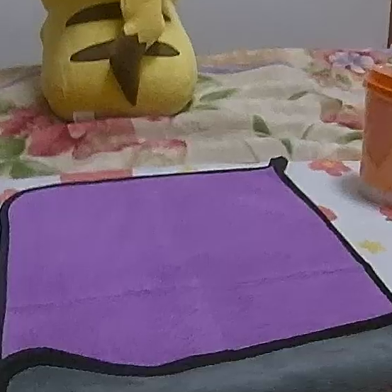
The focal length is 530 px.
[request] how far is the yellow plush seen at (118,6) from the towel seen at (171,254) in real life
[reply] About 43.8 cm.
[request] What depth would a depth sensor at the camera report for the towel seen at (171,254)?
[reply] About 41.7 cm.
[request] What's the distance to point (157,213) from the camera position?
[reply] About 47.6 cm.
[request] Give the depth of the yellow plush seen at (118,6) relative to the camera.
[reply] About 70.9 cm.
